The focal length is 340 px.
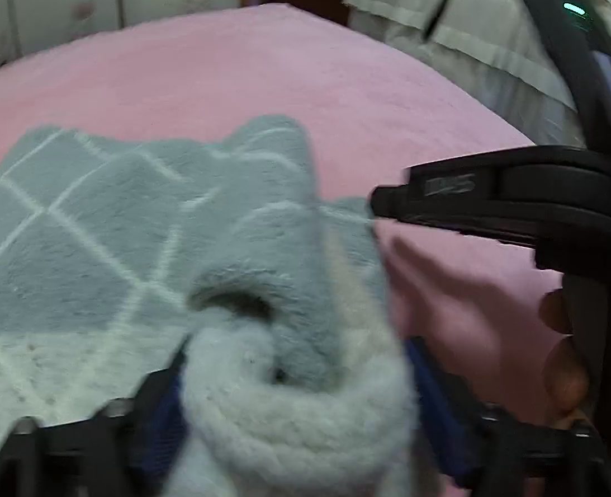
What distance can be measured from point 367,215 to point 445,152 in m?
0.155

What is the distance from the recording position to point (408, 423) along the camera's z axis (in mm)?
88

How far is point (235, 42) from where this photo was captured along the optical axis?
57.8cm

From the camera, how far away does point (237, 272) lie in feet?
0.336

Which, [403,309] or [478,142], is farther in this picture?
[478,142]

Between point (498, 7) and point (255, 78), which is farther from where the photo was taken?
point (498, 7)

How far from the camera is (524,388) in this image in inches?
5.94

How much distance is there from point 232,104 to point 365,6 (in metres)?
1.438

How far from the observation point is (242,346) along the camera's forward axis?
0.095 m

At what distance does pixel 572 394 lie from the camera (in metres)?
0.084

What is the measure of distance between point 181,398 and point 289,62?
0.508 metres

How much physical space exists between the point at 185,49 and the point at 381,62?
37.0 cm

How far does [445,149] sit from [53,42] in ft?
7.035

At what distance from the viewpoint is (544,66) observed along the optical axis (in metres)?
0.659

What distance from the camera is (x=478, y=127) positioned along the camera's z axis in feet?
1.202

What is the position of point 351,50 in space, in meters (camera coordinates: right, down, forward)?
(0.084, -0.354, 0.540)

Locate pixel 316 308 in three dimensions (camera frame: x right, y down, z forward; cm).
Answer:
(0.3, 1.7, 9.9)

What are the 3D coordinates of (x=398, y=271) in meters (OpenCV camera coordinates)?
(0.057, 0.014, 0.203)

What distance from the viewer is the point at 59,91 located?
443 mm

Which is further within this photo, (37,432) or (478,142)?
(478,142)

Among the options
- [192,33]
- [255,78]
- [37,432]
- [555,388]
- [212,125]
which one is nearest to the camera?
[37,432]

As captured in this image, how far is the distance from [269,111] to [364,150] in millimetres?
115

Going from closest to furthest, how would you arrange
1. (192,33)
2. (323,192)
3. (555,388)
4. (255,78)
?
(555,388) < (323,192) < (255,78) < (192,33)
